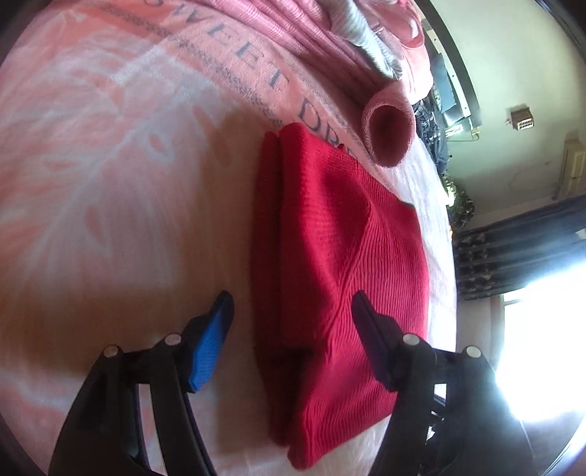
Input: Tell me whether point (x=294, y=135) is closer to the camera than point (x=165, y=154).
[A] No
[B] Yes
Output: A
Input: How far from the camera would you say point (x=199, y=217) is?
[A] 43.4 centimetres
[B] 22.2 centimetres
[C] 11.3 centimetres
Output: C
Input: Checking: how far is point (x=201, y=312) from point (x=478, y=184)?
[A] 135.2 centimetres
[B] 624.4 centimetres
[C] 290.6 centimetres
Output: C
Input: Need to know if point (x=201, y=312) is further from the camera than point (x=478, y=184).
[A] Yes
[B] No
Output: B
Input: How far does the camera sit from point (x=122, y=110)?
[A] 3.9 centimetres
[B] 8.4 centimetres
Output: B
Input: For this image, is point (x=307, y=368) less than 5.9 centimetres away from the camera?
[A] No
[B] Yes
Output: A
